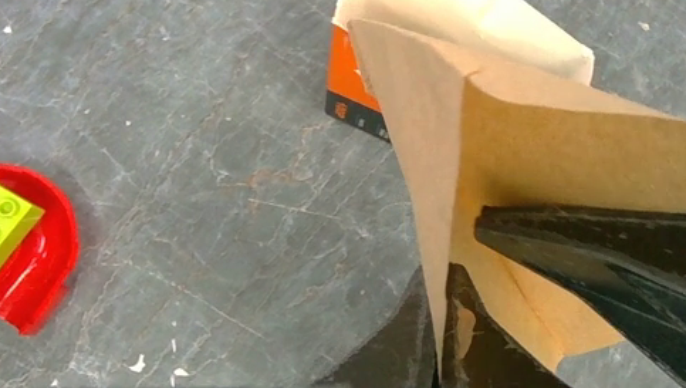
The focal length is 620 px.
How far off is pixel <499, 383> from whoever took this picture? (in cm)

around 7.8 centimetres

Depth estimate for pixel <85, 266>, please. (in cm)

around 41.2 centimetres

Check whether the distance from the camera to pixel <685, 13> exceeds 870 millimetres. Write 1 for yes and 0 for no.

0

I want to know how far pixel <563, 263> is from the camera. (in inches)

around 4.7 inches

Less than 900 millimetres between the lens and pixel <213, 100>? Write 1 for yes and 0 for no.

1

